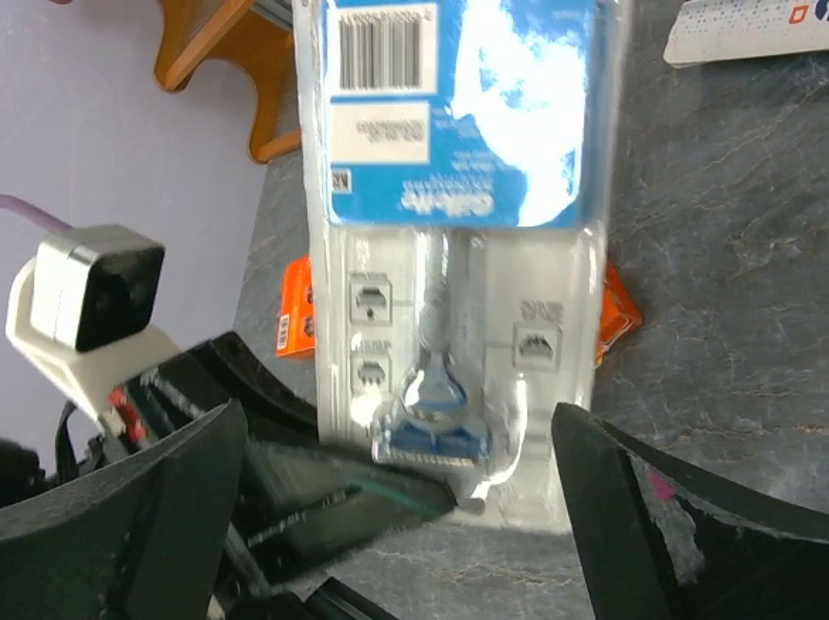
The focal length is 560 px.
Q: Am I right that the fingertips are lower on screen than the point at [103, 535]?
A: no
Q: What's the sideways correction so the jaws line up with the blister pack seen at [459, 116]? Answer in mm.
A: right: 18
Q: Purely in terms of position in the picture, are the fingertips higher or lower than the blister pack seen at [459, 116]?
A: lower
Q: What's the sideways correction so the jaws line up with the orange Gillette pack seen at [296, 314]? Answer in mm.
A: left: 102
